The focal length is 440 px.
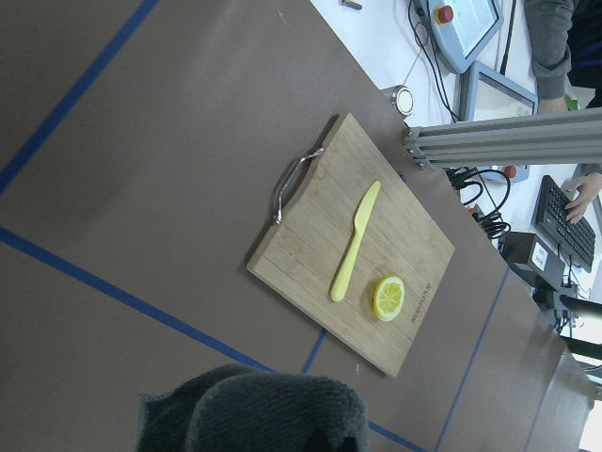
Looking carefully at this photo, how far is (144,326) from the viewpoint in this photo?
1.430 ft

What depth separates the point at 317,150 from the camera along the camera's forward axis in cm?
50.9

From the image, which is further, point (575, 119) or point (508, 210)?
point (508, 210)

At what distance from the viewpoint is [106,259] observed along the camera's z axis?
0.398 m

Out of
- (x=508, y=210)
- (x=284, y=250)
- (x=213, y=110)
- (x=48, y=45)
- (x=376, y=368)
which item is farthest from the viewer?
(x=508, y=210)

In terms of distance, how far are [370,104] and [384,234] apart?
0.183 meters

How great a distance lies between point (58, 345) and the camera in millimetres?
387

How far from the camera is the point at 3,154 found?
1.082 ft

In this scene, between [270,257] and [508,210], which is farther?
[508,210]

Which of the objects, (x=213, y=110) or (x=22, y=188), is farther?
(x=213, y=110)

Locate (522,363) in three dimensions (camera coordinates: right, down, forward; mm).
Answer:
(514, 315, 1017)

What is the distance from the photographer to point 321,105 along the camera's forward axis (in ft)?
1.666

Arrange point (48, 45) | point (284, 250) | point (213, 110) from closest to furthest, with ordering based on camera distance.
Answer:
1. point (48, 45)
2. point (213, 110)
3. point (284, 250)

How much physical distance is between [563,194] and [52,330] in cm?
126.0

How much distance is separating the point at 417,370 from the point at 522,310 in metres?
0.342

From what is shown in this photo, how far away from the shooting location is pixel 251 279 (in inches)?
19.82

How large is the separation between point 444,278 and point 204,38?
567 millimetres

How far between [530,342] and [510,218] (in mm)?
297

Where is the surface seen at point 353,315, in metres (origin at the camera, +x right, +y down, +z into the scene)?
(0.074, 0.125, 0.627)

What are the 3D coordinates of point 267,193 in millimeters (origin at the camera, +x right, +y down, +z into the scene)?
(-38, -39, 487)

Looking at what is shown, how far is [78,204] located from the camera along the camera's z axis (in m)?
0.373

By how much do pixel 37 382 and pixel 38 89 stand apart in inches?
9.78

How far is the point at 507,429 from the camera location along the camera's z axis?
104.4 centimetres
